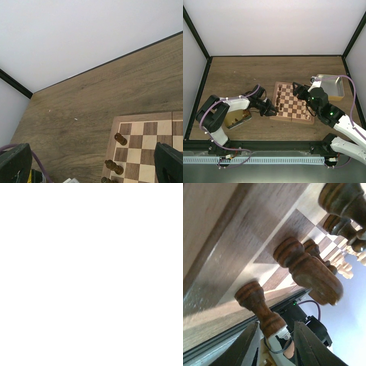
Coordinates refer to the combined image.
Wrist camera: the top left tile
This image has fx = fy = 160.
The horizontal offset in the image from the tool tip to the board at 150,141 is 12.3 cm to the right.
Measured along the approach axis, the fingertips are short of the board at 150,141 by 18.5 cm.
